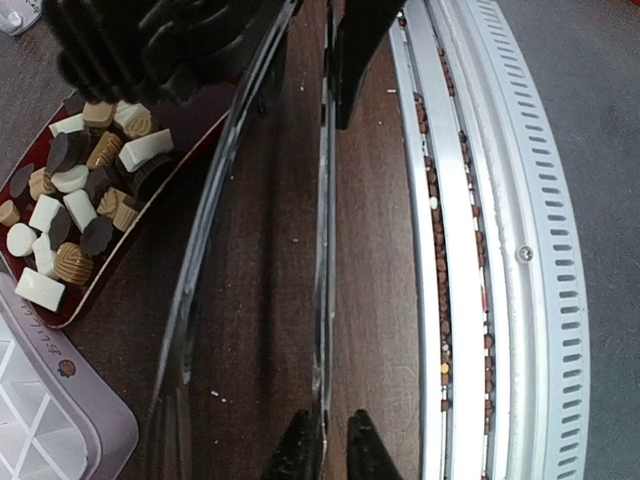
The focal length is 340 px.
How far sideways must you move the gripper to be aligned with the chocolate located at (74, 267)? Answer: Left by 0.176 m.
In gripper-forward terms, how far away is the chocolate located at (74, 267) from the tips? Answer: Approximately 0.099 m.
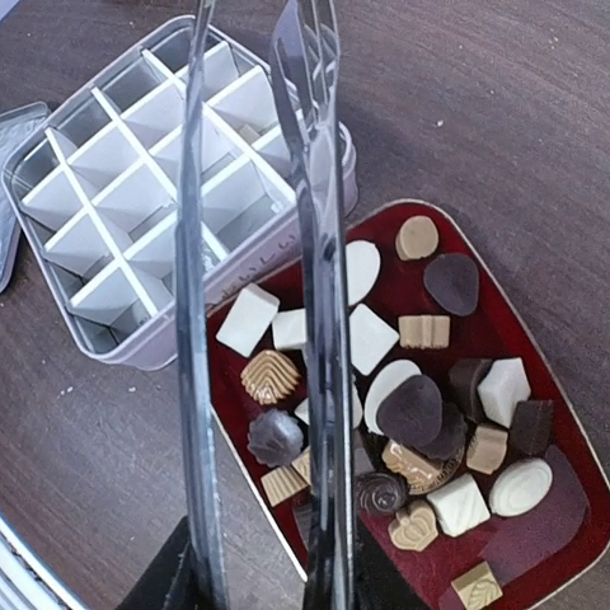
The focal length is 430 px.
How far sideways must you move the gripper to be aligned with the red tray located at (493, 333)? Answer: Right by 0.123 m.
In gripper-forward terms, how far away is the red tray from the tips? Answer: Approximately 0.126 m.
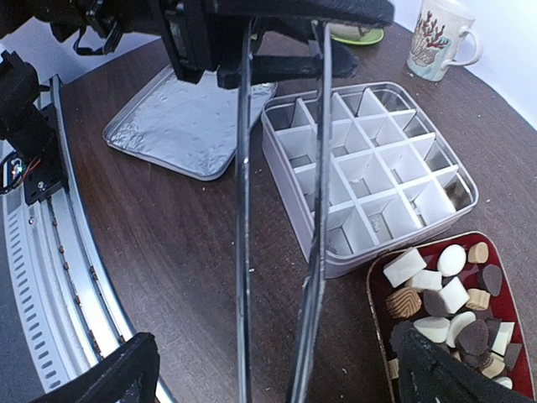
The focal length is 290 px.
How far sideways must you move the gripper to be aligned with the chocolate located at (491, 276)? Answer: Right by 0.224 m.
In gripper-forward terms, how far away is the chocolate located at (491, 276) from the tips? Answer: Approximately 0.114 m.
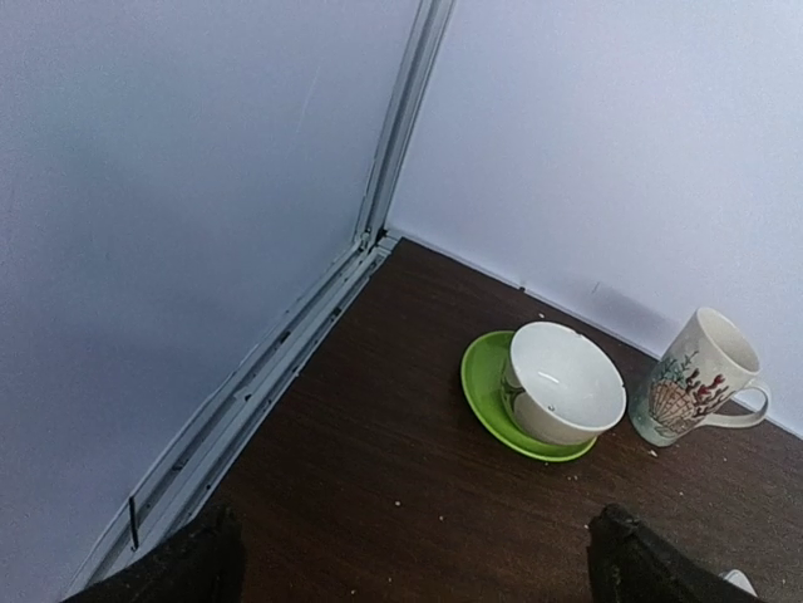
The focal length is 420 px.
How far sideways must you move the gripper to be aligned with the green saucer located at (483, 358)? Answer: Right by 0.064 m.
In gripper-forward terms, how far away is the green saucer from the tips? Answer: Approximately 0.283 m.
